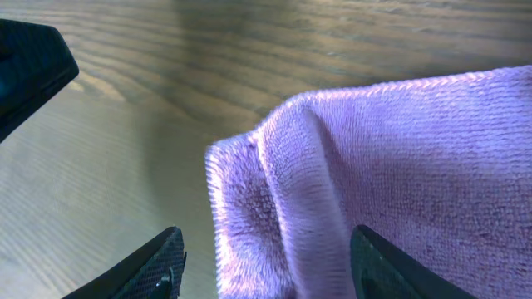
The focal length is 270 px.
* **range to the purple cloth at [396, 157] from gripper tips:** 8.2 centimeters
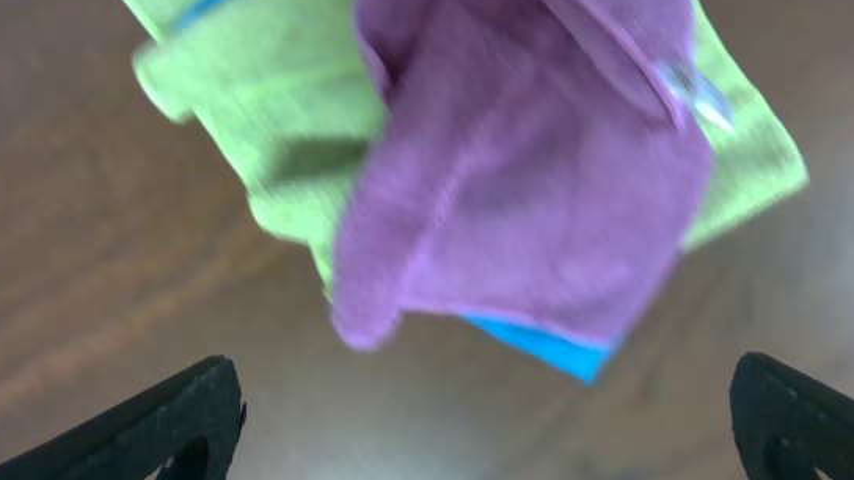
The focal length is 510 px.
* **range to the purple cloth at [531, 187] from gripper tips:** 14.9 centimeters
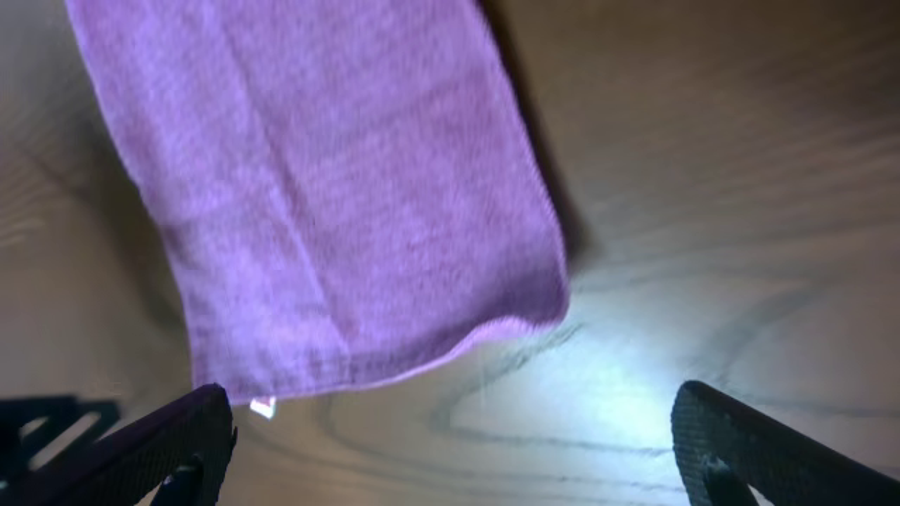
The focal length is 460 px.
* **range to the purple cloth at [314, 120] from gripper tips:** 19.2 centimeters
